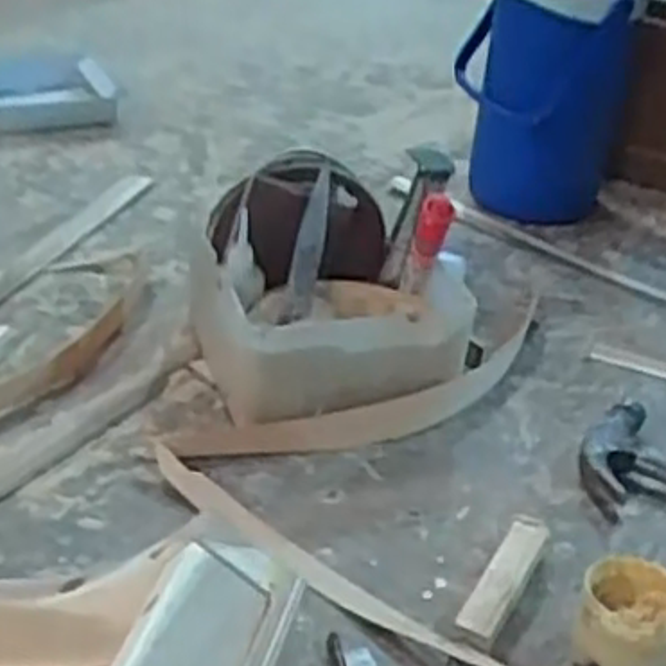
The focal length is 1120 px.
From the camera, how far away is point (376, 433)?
715mm

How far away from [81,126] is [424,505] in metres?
0.59

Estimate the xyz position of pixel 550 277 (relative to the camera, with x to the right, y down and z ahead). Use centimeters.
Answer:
(17.7, -4.5, 91.5)

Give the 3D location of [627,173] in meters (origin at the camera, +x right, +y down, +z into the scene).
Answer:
(0.272, -0.147, 1.041)

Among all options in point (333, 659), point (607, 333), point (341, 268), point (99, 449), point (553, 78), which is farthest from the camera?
point (553, 78)

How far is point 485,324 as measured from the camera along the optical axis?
0.85 m

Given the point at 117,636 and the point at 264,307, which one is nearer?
the point at 117,636

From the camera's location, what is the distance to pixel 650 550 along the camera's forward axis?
659mm

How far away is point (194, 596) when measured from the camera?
17.35 inches

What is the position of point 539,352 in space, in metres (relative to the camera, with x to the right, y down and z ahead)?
(0.151, 0.014, 0.820)

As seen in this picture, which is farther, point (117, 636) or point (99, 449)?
point (99, 449)

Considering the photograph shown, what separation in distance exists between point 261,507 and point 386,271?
0.20 meters

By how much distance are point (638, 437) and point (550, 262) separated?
0.796 feet

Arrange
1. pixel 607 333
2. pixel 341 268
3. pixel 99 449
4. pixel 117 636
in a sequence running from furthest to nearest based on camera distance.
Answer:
pixel 607 333, pixel 341 268, pixel 99 449, pixel 117 636

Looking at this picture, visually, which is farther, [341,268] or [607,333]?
[607,333]

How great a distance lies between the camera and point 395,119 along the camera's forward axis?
118.8 cm

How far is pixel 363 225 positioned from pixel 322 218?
3.0 centimetres

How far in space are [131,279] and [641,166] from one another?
476 millimetres

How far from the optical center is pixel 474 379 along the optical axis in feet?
2.44

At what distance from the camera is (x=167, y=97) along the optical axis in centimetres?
115.1

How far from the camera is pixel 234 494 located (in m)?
0.65

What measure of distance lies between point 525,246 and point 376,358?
0.30 meters

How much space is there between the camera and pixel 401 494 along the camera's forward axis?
67.7cm
